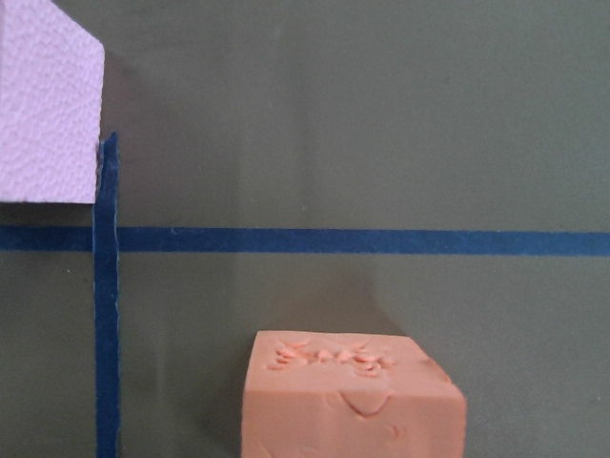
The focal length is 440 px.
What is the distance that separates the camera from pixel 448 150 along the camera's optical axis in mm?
178

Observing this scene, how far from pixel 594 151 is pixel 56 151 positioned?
0.202m

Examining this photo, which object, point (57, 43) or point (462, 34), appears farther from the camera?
point (462, 34)

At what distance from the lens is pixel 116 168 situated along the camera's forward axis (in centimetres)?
17.2

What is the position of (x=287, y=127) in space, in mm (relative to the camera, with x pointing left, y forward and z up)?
(7, 174, 41)

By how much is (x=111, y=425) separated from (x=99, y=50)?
14.6 centimetres

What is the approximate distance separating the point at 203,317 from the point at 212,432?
0.155ft

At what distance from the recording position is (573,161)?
181mm

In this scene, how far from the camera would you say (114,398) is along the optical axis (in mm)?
176

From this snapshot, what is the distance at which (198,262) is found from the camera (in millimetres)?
175

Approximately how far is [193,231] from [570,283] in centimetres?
15.6

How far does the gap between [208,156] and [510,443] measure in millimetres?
172

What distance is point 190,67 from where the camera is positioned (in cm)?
17.1

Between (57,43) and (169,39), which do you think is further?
(169,39)

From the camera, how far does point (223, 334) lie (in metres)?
0.177

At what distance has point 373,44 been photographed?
0.174 metres

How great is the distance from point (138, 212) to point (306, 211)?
2.58 inches

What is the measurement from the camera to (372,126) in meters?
0.176

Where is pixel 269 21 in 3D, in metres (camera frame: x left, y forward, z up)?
(0.014, 0.172, 0.081)

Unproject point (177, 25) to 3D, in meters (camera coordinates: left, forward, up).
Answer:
(0.049, 0.170, 0.079)

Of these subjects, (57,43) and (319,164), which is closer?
(57,43)
